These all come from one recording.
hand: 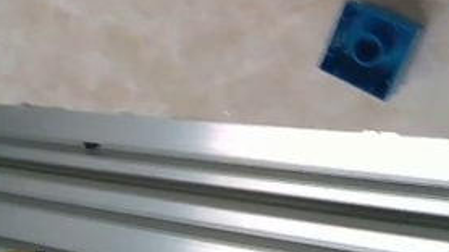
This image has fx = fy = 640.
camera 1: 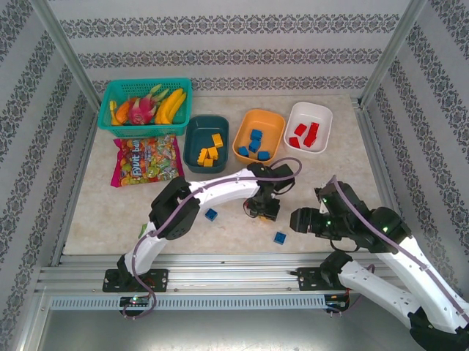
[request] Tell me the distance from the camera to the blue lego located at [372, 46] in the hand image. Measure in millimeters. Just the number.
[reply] 258
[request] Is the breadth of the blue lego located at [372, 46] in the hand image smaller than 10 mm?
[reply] no
